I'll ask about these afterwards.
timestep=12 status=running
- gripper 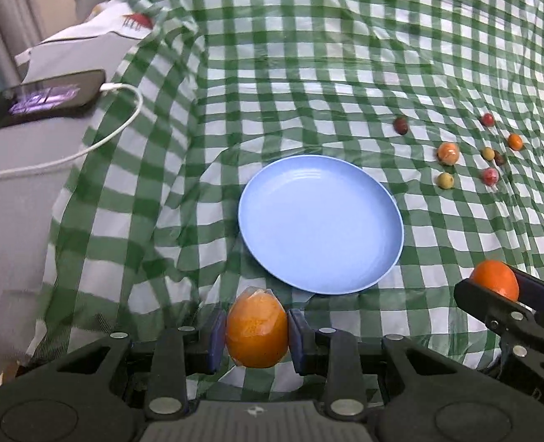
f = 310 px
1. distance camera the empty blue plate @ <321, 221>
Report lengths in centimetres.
Depth: 37.6 cm.
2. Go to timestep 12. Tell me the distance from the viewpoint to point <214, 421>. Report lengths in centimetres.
Estimated at 5.2 cm.
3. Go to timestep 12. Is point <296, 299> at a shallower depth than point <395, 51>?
yes
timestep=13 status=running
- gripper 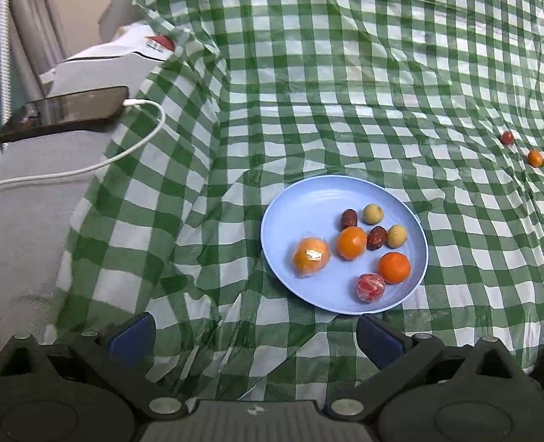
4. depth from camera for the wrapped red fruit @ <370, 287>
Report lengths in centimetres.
I'd estimate 29.9 cm.
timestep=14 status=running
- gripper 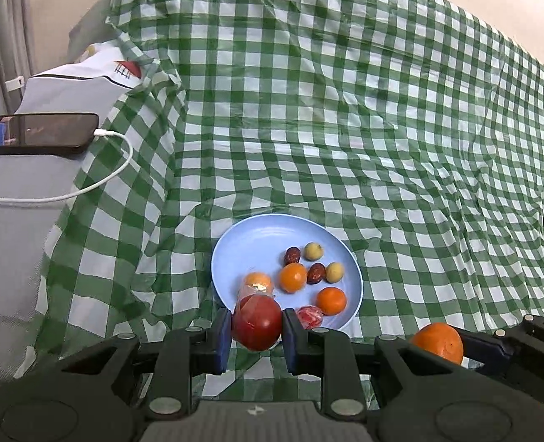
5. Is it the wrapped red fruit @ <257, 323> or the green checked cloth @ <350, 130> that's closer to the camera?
I'd say the wrapped red fruit.
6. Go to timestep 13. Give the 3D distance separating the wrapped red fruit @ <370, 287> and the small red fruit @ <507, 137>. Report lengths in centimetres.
53.8 cm
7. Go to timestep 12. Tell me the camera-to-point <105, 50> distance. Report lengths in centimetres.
34.0 cm or so.
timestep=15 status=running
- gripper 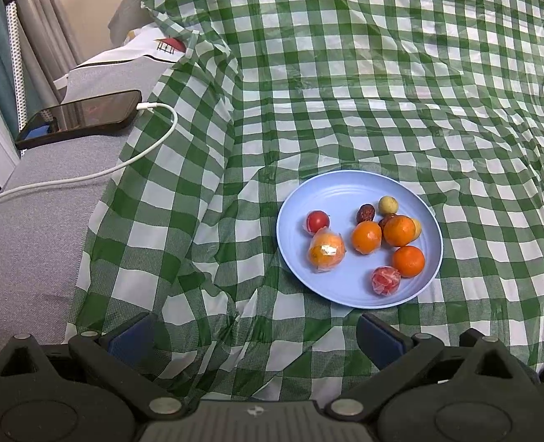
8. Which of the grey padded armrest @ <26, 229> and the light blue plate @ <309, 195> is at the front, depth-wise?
That's the grey padded armrest.
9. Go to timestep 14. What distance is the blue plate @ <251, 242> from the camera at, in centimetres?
Depth: 42.9 cm.
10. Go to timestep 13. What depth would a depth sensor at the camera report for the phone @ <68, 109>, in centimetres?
The phone @ <68, 109> sits about 27.6 cm away.
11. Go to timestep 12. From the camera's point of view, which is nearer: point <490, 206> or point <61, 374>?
Point <61, 374>, it seems.
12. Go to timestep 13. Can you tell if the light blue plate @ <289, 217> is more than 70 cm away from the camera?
no
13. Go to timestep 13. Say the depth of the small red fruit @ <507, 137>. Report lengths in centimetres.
51.6 cm from the camera.
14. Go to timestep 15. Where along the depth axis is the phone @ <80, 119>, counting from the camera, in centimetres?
I'd estimate 28.9 cm.
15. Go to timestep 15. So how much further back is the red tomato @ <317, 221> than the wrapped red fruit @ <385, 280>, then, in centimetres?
The gap is 5.7 cm.
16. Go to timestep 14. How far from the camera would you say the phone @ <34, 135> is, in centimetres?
That's 26.2 cm.
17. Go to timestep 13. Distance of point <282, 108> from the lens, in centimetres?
I'd say 57.1 cm.
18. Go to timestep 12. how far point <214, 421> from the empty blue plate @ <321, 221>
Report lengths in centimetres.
Somewhere around 33.5 cm.
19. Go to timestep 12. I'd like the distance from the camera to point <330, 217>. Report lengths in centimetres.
About 38.1 cm from the camera.
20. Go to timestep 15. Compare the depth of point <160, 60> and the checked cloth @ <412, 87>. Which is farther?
The checked cloth @ <412, 87>, I'd say.
